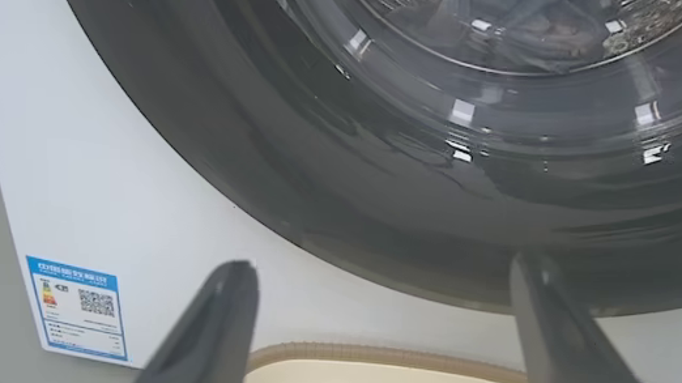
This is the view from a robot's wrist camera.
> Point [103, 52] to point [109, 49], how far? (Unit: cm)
0.5
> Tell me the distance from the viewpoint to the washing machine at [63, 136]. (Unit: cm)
38.8
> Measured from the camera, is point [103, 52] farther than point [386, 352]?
no
